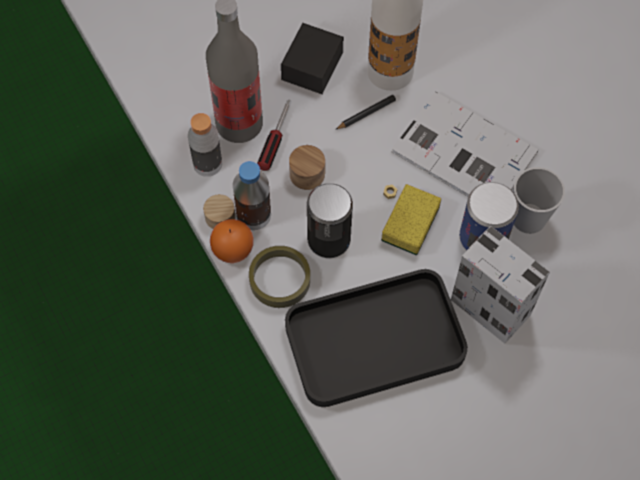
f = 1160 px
the spot at [378, 37] depth (meters): 1.76
the sponge at [411, 219] depth estimate (meters): 1.74
distance camera to the cylinder at [307, 167] (meters): 1.76
Euclidean the cylinder at [307, 167]–the sponge at [411, 219] (meters): 0.18
estimated depth of the screwdriver at [273, 142] (meters): 1.80
